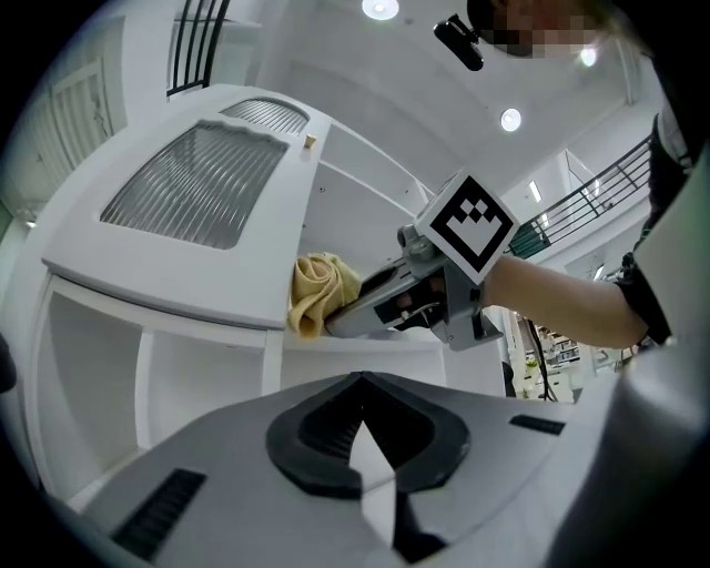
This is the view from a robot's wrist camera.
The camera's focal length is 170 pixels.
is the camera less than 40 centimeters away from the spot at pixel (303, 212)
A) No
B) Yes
B)
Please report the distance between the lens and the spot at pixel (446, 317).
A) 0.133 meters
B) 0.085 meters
A)
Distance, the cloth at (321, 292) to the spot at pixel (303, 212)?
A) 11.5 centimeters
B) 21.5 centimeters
A)
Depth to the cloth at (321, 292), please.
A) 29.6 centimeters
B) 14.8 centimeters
B)
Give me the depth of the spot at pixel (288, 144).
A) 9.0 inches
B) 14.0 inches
A)
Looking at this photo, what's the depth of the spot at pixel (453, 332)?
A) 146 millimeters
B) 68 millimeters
A)
